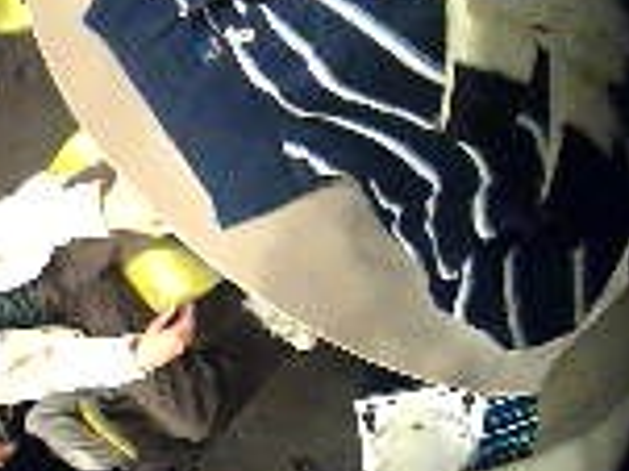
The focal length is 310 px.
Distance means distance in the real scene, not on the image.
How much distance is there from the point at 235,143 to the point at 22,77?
1.745 m

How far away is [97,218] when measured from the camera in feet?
1.241

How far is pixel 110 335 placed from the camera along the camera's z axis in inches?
21.98

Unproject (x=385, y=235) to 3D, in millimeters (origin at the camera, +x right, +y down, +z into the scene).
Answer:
(47, 0, 229)

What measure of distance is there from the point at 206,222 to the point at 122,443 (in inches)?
47.81

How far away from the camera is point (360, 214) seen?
22.7 centimetres

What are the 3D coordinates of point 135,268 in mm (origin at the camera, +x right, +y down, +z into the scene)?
(-400, 84, 647)

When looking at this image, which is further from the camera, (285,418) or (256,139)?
(285,418)

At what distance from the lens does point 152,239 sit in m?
0.645

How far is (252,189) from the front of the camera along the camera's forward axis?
214 mm

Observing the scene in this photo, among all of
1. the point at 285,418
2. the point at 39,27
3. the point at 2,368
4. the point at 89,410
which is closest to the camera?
the point at 39,27

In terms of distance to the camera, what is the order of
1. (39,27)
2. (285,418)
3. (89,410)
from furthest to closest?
(285,418) > (89,410) > (39,27)

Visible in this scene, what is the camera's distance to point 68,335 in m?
0.529

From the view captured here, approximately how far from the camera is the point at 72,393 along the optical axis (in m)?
0.941

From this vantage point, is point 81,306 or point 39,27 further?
point 81,306

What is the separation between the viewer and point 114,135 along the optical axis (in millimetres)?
229

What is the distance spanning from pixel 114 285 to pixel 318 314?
564 mm

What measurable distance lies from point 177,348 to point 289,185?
1.590ft

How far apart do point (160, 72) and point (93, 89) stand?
0.090 m

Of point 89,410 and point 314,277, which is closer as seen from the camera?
point 314,277

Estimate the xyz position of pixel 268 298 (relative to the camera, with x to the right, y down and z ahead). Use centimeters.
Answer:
(-3.3, 4.9, 25.2)

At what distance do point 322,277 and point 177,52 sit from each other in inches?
7.47

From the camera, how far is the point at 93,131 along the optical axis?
0.229 meters
